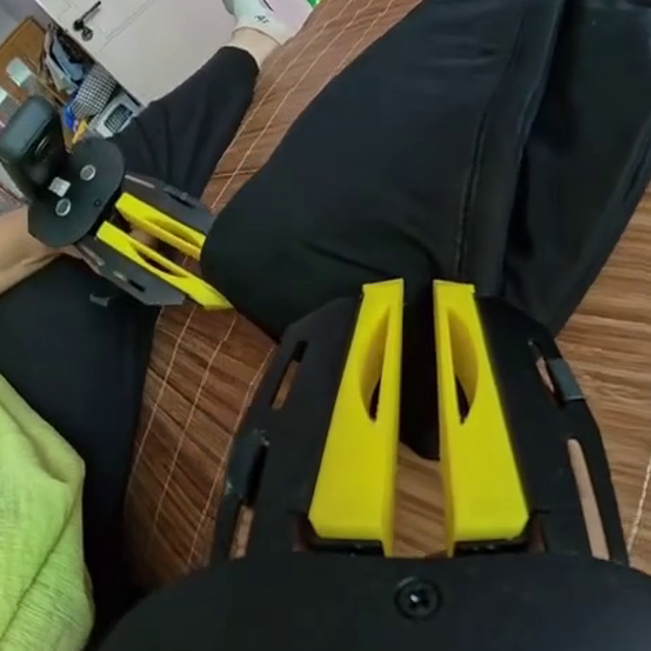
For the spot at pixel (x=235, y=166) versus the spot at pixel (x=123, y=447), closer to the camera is the spot at pixel (x=123, y=447).
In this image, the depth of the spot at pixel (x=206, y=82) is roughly 55.0 cm.
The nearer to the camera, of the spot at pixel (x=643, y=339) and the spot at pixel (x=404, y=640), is the spot at pixel (x=404, y=640).
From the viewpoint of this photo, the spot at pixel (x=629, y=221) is 16.9 cm away.
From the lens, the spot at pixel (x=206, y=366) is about 35.7 cm away.
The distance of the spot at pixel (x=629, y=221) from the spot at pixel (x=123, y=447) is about 50.5 cm.
